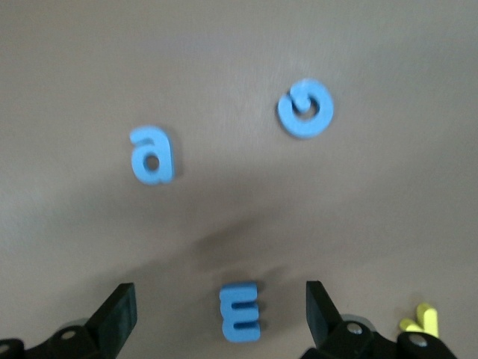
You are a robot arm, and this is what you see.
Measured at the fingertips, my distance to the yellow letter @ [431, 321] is 141 mm.
